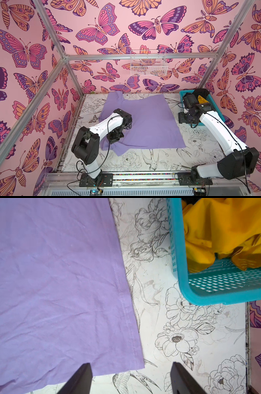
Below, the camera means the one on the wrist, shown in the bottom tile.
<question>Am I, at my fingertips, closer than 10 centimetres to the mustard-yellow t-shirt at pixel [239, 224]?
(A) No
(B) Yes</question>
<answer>A</answer>
